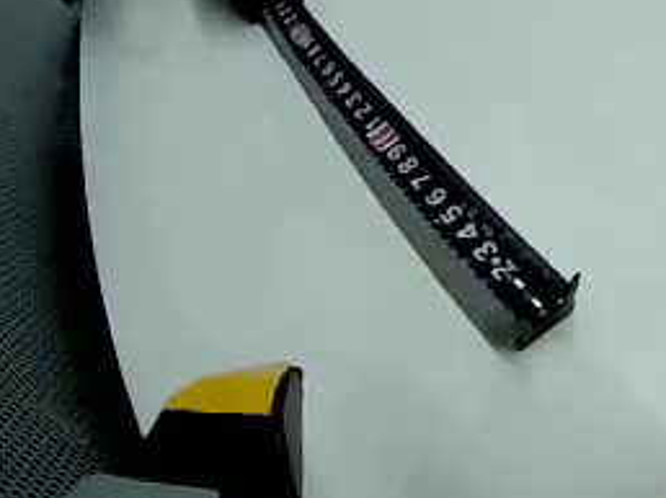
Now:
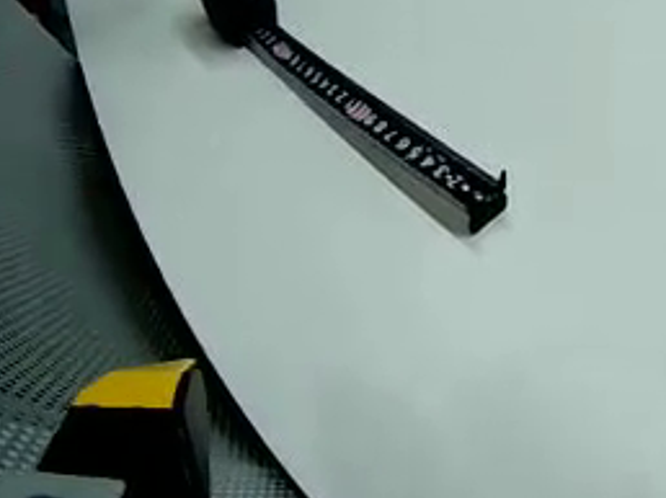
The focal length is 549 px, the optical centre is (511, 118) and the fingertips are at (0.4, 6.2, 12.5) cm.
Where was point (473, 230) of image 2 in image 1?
[521, 345]
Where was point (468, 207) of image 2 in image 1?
[513, 310]
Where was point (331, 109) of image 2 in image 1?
[347, 128]
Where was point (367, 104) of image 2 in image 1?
[395, 128]
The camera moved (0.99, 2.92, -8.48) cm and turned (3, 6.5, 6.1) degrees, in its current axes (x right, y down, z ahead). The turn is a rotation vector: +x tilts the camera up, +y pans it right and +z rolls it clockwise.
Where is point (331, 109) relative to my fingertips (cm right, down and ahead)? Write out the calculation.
Same point in image 1: (347, 128)
Lens distortion: small
Corrected for the turn = (347, 128) rotated by (-3, -6.5, -6.1) degrees = (280, 179)
Parallax in y = 179 - 109 = 70 px
Pixels from centre = 179 - 118 = 61 px
Depth = (focal length × move down - pixels from centre × move ahead) / parallax = (549 × 2.92 - 61 × (-8.48)) / 70 = (1603.08 - (-517.28)) / 70 = 2120.36 / 70 = 30.3 cm
Right of the camera ≈ -10.3 cm
Down from the camera ≈ -0.5 cm
From the fingertips = (right, down, depth) - fingertips = (-10.3, -0.5, 30.3) - (0.4, 6.2, 12.5) = (-10.7, -6.7, 17.8) cm
Between the fingers? no
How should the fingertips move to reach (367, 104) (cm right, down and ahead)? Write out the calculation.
Same point in image 1: (395, 128)
Lens distortion: small
Corrected for the turn = (395, 128) rotated by (-3, -6.5, -6.1) degrees = (331, 174)
Parallax in y = 174 - 104 = 70 px
Pixels from centre = 174 - 118 = 56 px
Depth = (focal length × move down - pixels from centre × move ahead) / parallax = (549 × 2.92 - 56 × (-8.48)) / 70 = (1603.08 - (-474.88)) / 70 = 2077.96 / 70 = 29.7 cm
Right of the camera = (x - centre x) × depth / focal length = (367 - 511) × 29.7 / 549 = -7.8 cm
Down from the camera = (y - centre y) × depth / focal length = (104 - 118) × 29.7 / 549 = -0.8 cm
From the fingertips = (right, down, depth) - fingertips = (-7.8, -0.8, 29.7) - (0.4, 6.2, 12.5) = (-8.2, -7.0, 17.2) cm
Between the fingers? no
